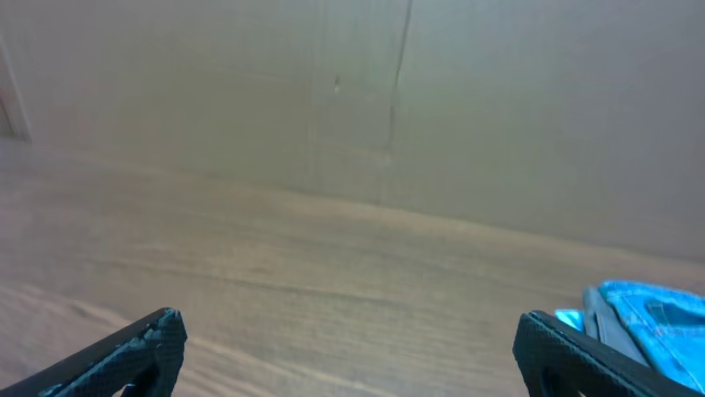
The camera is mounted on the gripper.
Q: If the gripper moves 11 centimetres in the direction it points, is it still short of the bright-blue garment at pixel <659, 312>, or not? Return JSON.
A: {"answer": true}
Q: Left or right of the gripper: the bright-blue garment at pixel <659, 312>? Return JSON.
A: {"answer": "right"}
